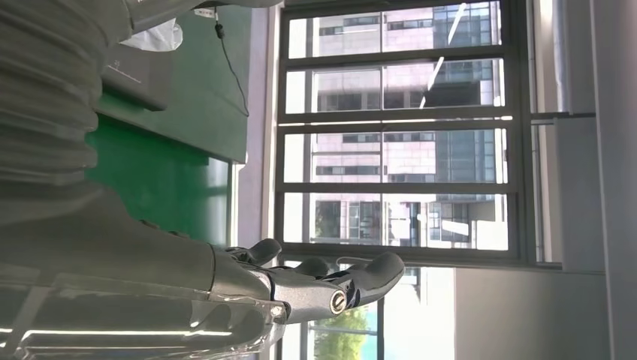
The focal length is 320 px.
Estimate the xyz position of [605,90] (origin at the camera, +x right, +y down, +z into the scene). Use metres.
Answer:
(1.907, -0.622, 2.118)

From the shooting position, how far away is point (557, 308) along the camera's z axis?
6.901ft

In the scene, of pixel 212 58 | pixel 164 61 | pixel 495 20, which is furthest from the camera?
pixel 495 20

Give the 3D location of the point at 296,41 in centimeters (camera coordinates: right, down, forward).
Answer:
(-20.4, -137.9, 311.2)

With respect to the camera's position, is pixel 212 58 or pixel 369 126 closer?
pixel 212 58

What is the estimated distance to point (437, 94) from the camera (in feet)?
8.86

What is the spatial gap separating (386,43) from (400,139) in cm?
90.3

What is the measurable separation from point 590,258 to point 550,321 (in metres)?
0.50

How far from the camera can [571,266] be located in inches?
84.93

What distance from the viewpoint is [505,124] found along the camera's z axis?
8.277 ft

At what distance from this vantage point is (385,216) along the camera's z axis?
8.738ft

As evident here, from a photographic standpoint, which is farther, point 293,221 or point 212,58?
point 293,221

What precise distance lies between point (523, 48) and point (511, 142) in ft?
2.60

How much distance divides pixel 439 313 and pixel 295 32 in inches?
109.55

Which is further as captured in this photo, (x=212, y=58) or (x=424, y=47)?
(x=424, y=47)

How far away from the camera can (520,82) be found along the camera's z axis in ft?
8.32

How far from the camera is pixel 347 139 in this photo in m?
2.83

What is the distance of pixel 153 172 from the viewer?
0.51 m

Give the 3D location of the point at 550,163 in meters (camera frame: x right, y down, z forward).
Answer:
(1.721, -0.155, 2.360)

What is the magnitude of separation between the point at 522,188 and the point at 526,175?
0.10 metres

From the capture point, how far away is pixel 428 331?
240.8 cm

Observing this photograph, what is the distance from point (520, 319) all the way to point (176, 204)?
241.8 cm

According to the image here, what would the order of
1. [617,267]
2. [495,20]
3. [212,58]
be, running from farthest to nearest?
1. [495,20]
2. [617,267]
3. [212,58]
